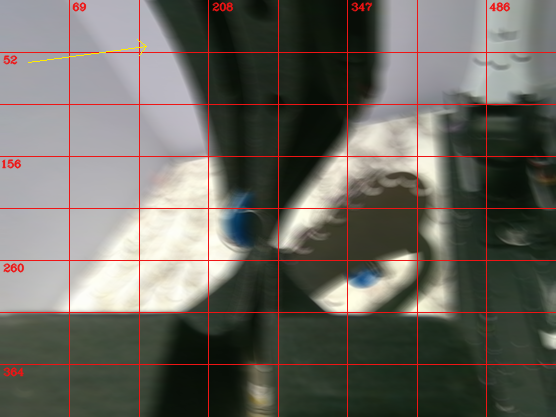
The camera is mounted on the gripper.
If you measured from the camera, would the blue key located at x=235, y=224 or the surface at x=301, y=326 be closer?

It looks like the surface at x=301, y=326 is nearer.

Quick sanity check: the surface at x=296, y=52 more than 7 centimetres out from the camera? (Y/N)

Y

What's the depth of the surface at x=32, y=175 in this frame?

About 66.0 centimetres.

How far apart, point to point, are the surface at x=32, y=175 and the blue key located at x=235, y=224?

I get 69.7 centimetres.

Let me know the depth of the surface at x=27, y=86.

Estimated at 66.3 centimetres.

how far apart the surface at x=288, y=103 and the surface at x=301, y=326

Approximately 9.6 centimetres.

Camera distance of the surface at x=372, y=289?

Somewhere near 43.6 centimetres.

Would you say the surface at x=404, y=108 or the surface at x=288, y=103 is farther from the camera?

The more distant is the surface at x=404, y=108.

